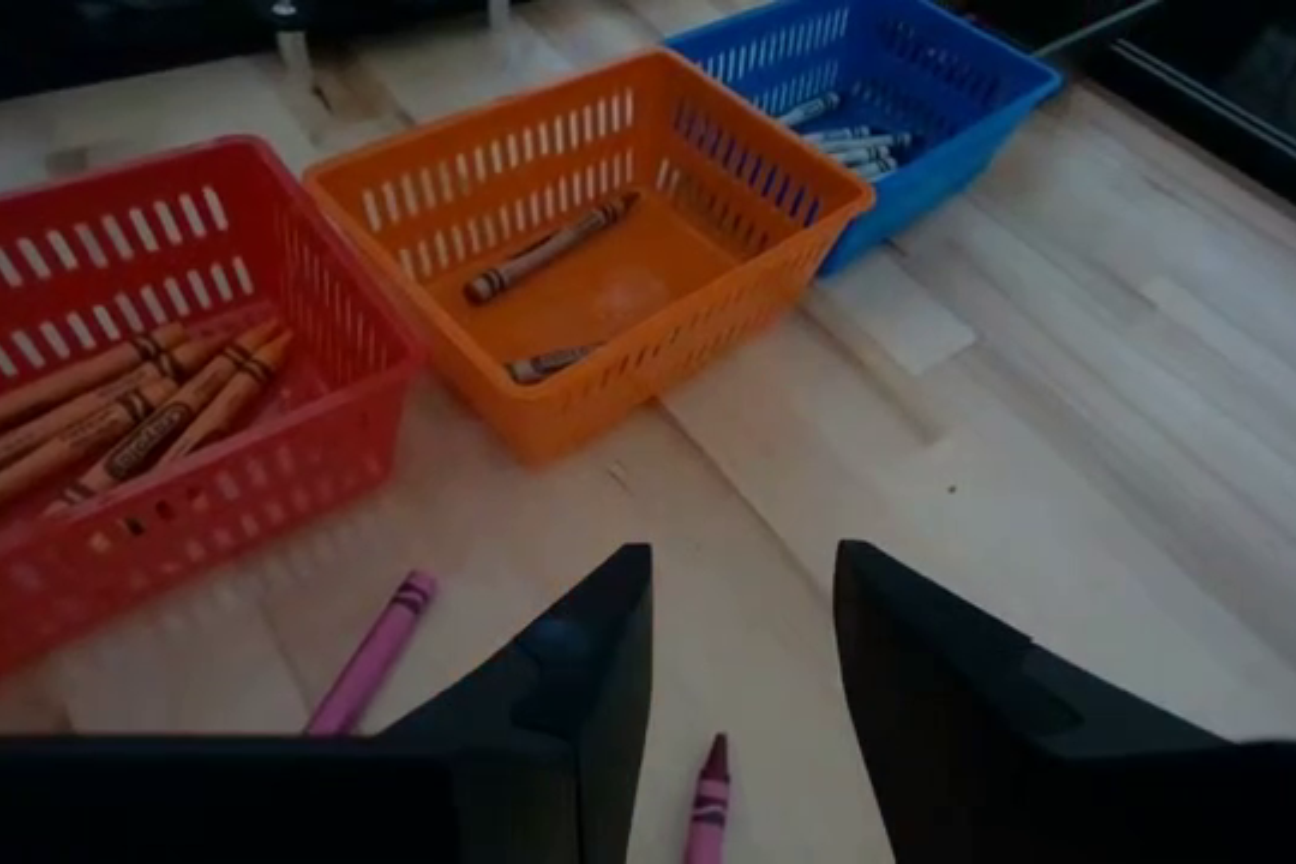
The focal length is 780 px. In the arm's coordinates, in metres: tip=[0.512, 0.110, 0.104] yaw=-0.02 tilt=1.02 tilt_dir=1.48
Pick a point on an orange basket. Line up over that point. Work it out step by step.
Orange basket: pixel (594, 241)
Where the gripper would land: (666, 774)
Gap right in the picture ≈ -0.032 m
Gap up in the picture ≈ 0.200 m
Picture right, in the arm's axes = (cos(yaw), sin(yaw)) = (cos(-0.02), sin(-0.02)) = (1.000, -0.020)
Picture up, in the arm's axes = (-sin(yaw), cos(yaw)) = (0.020, 1.000)
Move = gap right · picture right + gap up · picture up = -0.032 · (1.000, -0.020) + 0.200 · (0.020, 1.000) = (-0.028, 0.201) m
Target = tip + move = (0.512, 0.110) + (-0.028, 0.201) = (0.484, 0.311) m
Distance to move = √((-0.028)² + 0.201²) = 0.203 m
Lined up to begin with (within 0.02 m)? 0.203 ≥ 0.02, so no
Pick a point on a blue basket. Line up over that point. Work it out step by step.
Blue basket: pixel (882, 85)
Where the gripper would land: (666, 774)
Gap right in the picture ≈ 0.109 m
Gap up in the picture ≈ 0.341 m
Picture right, in the arm's axes = (cos(yaw), sin(yaw)) = (cos(-0.02), sin(-0.02)) = (1.000, -0.020)
Picture up, in the arm's axes = (-sin(yaw), cos(yaw)) = (0.020, 1.000)
Move = gap right · picture right + gap up · picture up = 0.109 · (1.000, -0.020) + 0.341 · (0.020, 1.000) = (0.116, 0.339) m
Target = tip + move = (0.512, 0.110) + (0.116, 0.339) = (0.628, 0.449) m
Distance to move = √(0.116² + 0.339²) = 0.358 m
Lined up to begin with (within 0.02 m)? 0.358 ≥ 0.02, so no
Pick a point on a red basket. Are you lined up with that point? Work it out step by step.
Red basket: pixel (114, 409)
Where the gripper would land: (666, 774)
Gap right in the picture ≈ -0.166 m
Gap up in the picture ≈ 0.092 m
Picture right, in the arm's axes = (cos(yaw), sin(yaw)) = (cos(-0.02), sin(-0.02)) = (1.000, -0.020)
Picture up, in the arm's axes = (-sin(yaw), cos(yaw)) = (0.020, 1.000)
Move = gap right · picture right + gap up · picture up = -0.166 · (1.000, -0.020) + 0.092 · (0.020, 1.000) = (-0.164, 0.095) m
Target = tip + move = (0.512, 0.110) + (-0.164, 0.095) = (0.348, 0.205) m
Distance to move = √((-0.164)² + 0.095²) = 0.190 m
Lined up (within 0.02 m)? 0.190 ≥ 0.02, so no
